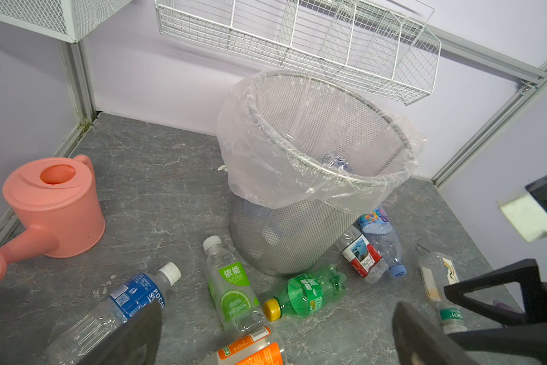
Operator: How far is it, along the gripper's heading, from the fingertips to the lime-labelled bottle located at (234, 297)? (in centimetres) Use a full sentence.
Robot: Measured along the approach axis, the fingertips are short of the lime-labelled bottle located at (234, 297) by 19.1 cm.
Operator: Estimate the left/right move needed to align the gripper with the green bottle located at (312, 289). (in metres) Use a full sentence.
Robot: Measured left/right from the fingertips, the green bottle located at (312, 289) sits 0.074 m to the right.
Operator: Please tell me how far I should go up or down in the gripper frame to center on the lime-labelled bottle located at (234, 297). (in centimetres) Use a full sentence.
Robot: The gripper's vertical error to the lime-labelled bottle located at (234, 297), expressed in its own frame, is 22.4 cm down.
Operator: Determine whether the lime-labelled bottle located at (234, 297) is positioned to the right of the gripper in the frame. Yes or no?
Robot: no
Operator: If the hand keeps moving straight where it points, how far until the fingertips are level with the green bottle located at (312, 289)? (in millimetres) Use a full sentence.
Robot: Looking down the gripper's axis, the fingertips are behind the green bottle located at (312, 289) by 226 mm.
